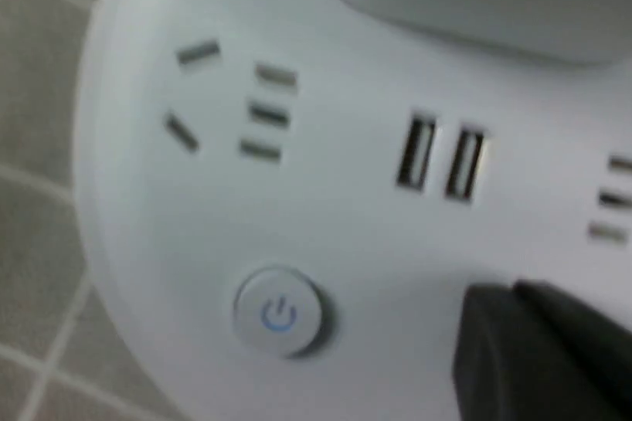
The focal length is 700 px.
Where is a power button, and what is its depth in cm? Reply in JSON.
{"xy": [278, 312], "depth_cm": 12.7}
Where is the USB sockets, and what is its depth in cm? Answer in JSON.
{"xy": [465, 164], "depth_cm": 12.7}
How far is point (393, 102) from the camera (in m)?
0.126
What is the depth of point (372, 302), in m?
0.128
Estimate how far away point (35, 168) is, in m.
0.148
